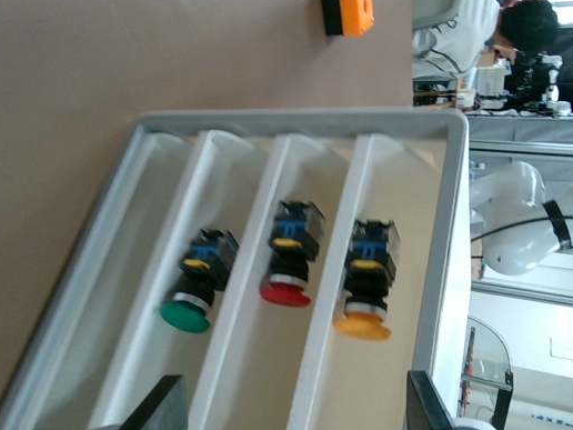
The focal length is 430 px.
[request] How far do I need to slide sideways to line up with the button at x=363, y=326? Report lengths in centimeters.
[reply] right: 3.4 cm
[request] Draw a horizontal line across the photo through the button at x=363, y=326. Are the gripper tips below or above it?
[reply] below
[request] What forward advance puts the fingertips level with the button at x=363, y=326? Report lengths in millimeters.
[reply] 107 mm
